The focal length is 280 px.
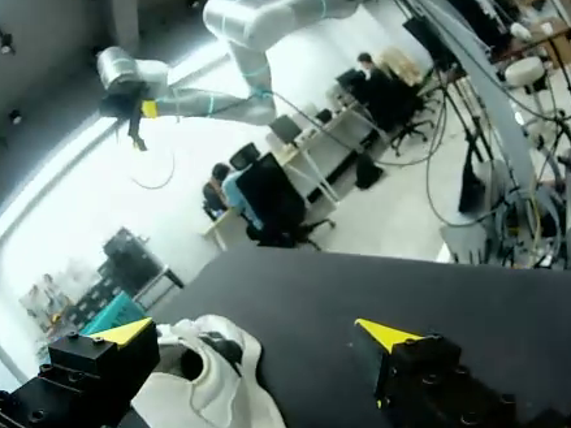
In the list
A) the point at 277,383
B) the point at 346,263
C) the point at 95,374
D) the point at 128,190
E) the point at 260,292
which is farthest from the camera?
the point at 128,190

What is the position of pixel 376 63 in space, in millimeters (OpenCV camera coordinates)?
(1283, -2035, 3194)

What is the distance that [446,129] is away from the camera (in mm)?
2565

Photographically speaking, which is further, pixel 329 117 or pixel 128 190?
pixel 329 117

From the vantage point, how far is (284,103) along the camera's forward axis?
3816 mm

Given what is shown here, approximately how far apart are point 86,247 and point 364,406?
11.471ft

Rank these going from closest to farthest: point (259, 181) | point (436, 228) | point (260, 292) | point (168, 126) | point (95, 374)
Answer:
point (95, 374) → point (260, 292) → point (436, 228) → point (259, 181) → point (168, 126)

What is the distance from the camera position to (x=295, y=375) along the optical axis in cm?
24.1

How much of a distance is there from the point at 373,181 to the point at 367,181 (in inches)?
3.10

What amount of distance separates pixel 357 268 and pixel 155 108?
465 millimetres

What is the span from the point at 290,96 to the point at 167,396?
421.4 centimetres

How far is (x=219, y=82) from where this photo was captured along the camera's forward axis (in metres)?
3.492

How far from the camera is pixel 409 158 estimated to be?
2722 millimetres

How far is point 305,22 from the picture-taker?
0.588m

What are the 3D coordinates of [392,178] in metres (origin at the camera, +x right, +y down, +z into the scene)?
(1.077, -0.352, 2.608)

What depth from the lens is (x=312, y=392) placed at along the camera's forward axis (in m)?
0.207

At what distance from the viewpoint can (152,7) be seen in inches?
96.15

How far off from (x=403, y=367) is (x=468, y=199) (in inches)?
42.50

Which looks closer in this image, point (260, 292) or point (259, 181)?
point (260, 292)

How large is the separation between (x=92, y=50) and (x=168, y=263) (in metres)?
2.878

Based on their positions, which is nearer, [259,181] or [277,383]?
[277,383]

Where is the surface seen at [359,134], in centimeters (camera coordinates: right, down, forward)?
(122.1, -128.1, 423.5)

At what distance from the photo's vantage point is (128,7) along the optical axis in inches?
68.03
